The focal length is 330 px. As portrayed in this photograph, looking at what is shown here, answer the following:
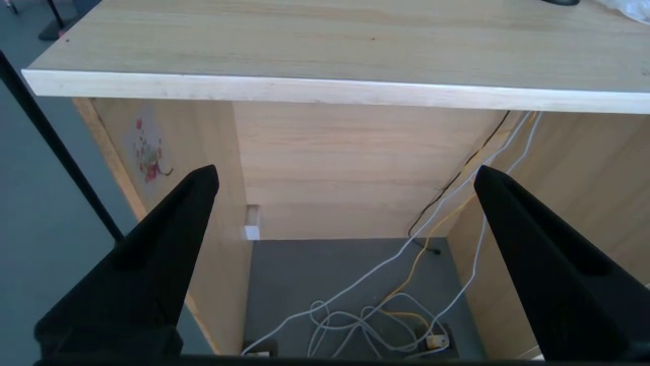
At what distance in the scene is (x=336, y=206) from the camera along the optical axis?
1.094 meters

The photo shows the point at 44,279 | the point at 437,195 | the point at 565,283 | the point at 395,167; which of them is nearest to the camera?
the point at 565,283

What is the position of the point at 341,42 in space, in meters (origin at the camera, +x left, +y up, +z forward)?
(-0.014, 0.121, 0.270)

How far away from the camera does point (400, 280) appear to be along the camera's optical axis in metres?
1.149

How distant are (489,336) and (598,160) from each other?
625 mm

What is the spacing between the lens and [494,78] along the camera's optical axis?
0.820ft

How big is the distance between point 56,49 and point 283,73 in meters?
0.163

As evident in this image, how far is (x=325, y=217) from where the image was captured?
3.713ft

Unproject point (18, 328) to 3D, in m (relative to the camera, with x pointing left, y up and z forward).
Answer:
(0.977, -0.436, 1.075)

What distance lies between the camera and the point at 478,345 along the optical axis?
1.055 meters

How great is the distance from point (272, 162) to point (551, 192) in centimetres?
69.7

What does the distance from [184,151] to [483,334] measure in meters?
1.043

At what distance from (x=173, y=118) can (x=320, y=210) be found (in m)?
0.730

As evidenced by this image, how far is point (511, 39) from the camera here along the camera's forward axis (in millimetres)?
299

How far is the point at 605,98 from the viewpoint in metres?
0.258

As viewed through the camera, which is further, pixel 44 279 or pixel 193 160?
pixel 44 279

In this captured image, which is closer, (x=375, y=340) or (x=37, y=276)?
(x=375, y=340)

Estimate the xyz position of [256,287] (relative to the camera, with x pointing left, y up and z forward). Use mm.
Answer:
(220, -311, 1090)

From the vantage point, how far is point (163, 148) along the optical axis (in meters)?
0.389

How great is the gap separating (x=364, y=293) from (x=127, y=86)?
101.2 centimetres

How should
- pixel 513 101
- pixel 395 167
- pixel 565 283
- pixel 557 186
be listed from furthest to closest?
pixel 395 167 > pixel 557 186 > pixel 513 101 > pixel 565 283

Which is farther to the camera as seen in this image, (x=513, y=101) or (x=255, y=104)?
(x=255, y=104)

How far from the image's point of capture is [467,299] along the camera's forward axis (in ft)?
3.709
